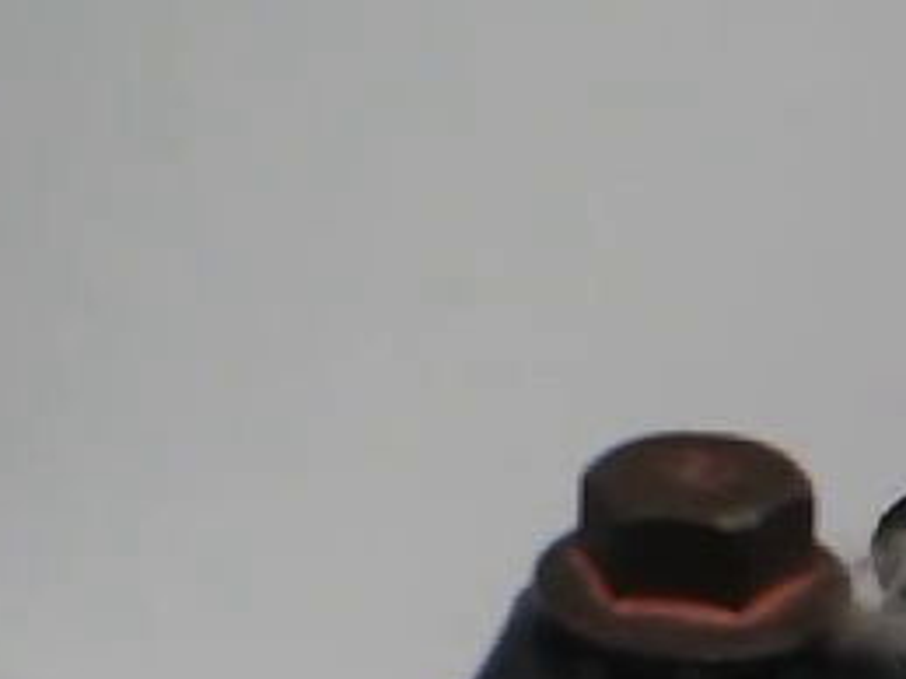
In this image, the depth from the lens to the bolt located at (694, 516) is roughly 105 mm.
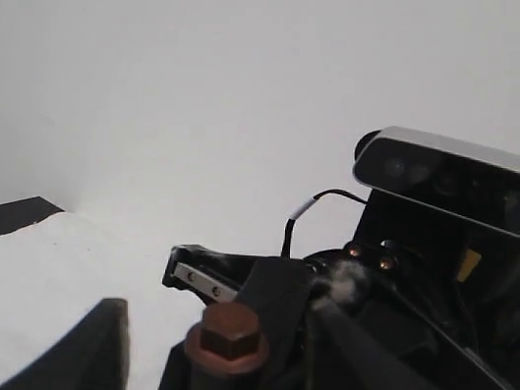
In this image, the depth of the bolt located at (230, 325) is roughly 123 mm.
